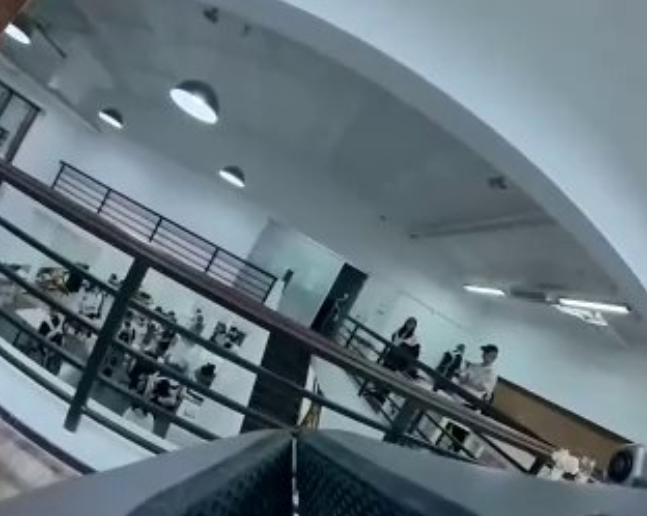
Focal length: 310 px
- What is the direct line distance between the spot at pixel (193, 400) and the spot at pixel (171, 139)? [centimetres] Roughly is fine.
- 559 centimetres
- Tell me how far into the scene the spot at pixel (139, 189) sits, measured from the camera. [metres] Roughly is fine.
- 6.62 metres
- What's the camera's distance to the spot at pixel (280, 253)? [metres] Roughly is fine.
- 7.38 metres
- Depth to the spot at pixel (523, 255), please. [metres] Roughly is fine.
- 5.22 metres
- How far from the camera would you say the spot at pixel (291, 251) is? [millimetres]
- 7424 millimetres
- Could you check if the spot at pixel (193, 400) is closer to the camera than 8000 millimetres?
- yes
